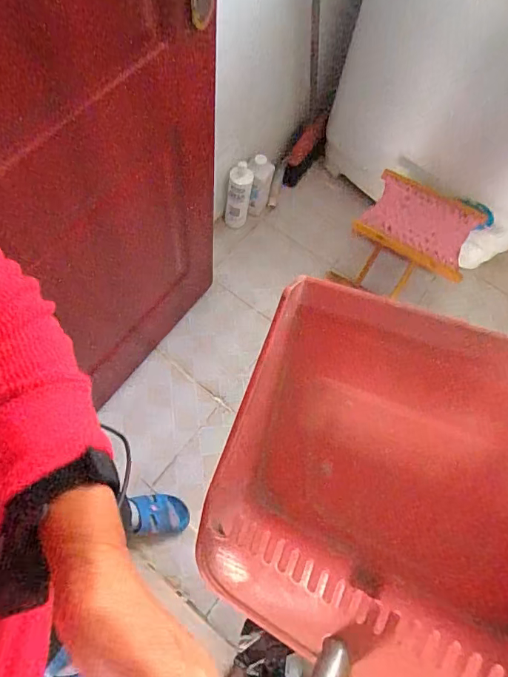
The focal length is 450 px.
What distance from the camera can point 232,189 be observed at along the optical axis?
4.502ft

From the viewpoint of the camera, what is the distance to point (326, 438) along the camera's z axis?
1.291 feet

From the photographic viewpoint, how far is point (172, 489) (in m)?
1.224

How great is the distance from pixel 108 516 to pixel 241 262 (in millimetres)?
1461

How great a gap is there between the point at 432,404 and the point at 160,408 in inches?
41.40

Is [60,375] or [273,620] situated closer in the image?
[60,375]

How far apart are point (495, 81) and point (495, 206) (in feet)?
1.106

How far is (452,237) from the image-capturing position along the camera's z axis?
125.3 centimetres

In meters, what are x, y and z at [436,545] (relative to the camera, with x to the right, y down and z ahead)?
(0.144, 0.163, 0.366)

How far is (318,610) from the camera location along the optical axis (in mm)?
322

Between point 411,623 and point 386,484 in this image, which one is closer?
point 411,623

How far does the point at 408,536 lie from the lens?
1.234ft

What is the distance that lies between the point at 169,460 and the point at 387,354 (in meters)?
0.994

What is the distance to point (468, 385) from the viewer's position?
348 millimetres

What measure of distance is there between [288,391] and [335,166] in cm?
136.5

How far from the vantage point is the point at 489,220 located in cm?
134.2

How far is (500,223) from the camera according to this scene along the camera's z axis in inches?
52.24

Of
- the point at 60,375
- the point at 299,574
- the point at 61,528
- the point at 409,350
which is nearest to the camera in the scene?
the point at 61,528

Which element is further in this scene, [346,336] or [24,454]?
[346,336]

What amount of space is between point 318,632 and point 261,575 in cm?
5.2

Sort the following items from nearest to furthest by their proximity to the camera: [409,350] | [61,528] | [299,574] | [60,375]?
[61,528] → [60,375] → [299,574] → [409,350]

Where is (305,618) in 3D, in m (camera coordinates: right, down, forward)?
(0.036, 0.197, 0.327)

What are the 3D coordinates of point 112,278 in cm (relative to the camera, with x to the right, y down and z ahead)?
(-36.5, -15.6, 113.1)
